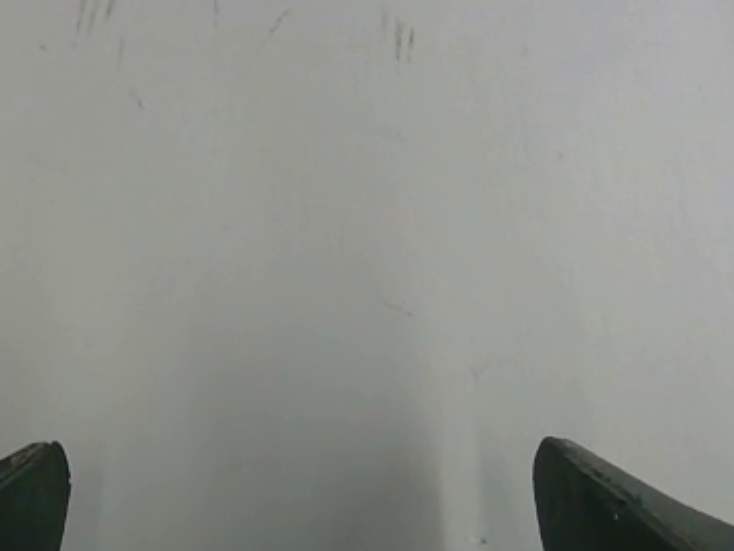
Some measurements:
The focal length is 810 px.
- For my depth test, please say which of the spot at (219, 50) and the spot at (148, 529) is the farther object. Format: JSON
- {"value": "spot at (219, 50)"}
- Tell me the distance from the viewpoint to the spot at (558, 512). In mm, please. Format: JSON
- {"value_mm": 137}
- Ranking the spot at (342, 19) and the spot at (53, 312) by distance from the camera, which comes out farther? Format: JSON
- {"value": "spot at (342, 19)"}
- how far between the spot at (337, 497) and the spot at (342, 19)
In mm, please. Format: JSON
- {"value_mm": 145}
